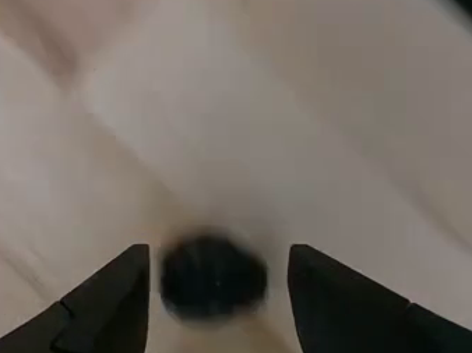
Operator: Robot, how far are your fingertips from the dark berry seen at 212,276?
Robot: Around 0.004 meters, I'd say.
